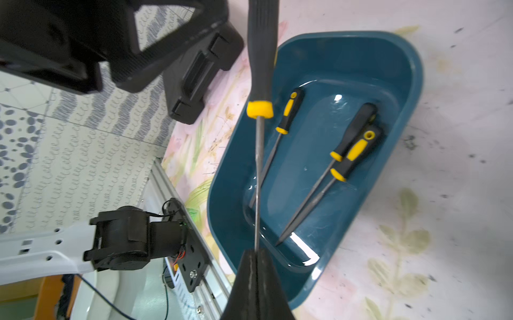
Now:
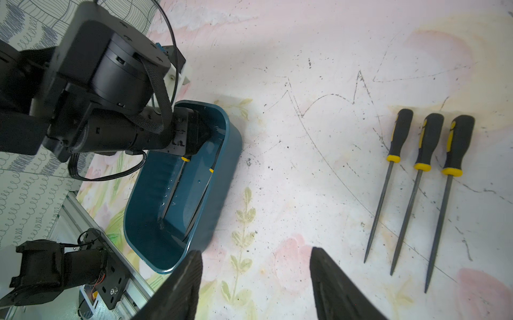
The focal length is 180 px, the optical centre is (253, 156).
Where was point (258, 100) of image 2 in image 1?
[437, 24]
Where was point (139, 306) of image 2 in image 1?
[217, 300]
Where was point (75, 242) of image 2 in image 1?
[160, 210]
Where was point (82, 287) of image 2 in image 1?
[166, 258]
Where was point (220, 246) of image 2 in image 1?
[342, 274]
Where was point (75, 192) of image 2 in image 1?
[160, 159]
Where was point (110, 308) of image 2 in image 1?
[189, 290]
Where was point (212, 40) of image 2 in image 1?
out of view
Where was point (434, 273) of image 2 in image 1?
out of view
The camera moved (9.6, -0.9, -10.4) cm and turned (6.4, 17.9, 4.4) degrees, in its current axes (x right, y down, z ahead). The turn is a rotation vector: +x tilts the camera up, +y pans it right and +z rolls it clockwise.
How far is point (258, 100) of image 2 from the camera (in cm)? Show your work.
Same point in image 1: (437, 24)
Lens distortion: small, but non-square pixels can throw off triangulation
Estimated depth ≈ 33.2 cm
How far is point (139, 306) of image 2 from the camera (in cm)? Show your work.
Same point in image 1: (217, 300)
Lens distortion: small, but non-square pixels can throw off triangulation
Estimated depth ≈ 33.6 cm
